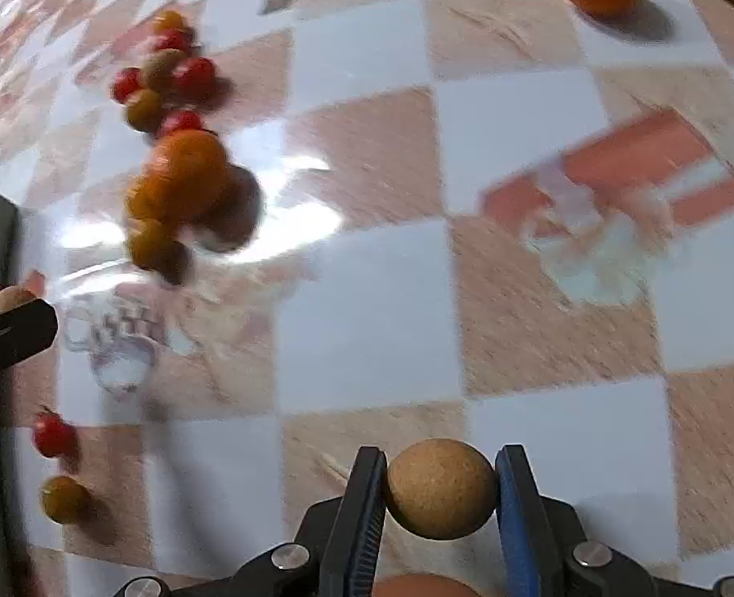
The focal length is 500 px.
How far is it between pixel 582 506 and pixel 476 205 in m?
0.11

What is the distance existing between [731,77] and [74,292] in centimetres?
32.4

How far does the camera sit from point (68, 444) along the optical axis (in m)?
0.20

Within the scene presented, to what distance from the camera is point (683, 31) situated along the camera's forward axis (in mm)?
167

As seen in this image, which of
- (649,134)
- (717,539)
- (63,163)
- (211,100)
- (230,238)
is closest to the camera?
(717,539)

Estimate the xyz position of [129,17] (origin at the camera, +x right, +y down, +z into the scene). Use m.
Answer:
(-0.181, -0.206, 0.291)

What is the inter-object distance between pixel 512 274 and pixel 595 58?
10.5 cm

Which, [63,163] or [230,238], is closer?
[230,238]

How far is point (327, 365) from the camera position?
171 millimetres

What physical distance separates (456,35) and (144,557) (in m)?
0.26

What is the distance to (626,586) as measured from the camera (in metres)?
0.06

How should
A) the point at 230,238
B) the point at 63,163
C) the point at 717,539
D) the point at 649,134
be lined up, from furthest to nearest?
the point at 63,163 → the point at 230,238 → the point at 649,134 → the point at 717,539

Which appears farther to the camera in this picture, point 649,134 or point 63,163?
point 63,163

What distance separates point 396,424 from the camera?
0.519ft

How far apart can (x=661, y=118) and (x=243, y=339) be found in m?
0.18

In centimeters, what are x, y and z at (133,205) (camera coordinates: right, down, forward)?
(-10.5, -4.2, 20.2)

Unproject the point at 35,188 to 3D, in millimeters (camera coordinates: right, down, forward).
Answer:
(-217, -74, 264)

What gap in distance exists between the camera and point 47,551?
191mm

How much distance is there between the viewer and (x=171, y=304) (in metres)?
0.20

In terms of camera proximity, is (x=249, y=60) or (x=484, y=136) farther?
(x=249, y=60)

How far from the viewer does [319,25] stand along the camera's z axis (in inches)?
8.77

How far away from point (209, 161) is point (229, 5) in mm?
141

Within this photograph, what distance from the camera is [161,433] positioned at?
0.607 ft
